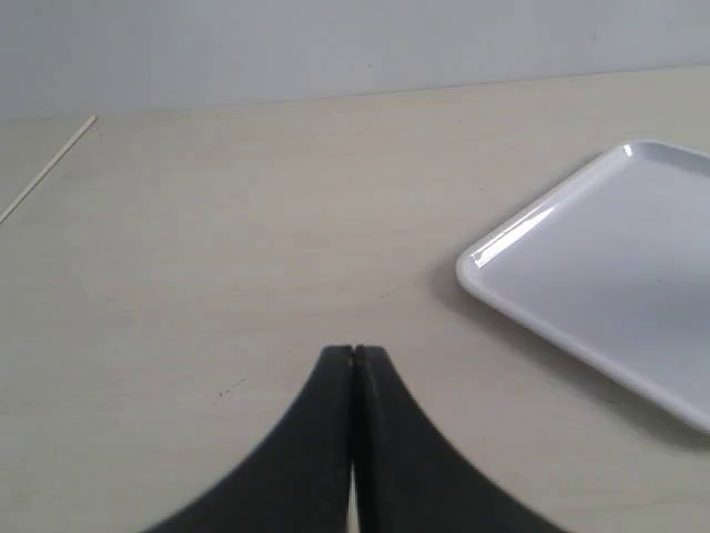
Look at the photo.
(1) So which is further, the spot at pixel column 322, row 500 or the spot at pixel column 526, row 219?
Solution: the spot at pixel column 526, row 219
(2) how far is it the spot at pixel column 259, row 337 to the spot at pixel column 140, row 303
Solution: 10.4 centimeters
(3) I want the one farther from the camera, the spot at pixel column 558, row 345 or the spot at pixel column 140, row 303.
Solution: the spot at pixel column 140, row 303
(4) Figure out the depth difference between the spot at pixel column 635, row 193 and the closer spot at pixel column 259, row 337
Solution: 7.2 centimeters
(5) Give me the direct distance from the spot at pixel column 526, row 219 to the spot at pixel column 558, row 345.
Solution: 12.9 centimeters
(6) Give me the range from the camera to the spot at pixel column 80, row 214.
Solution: 51.6 centimeters
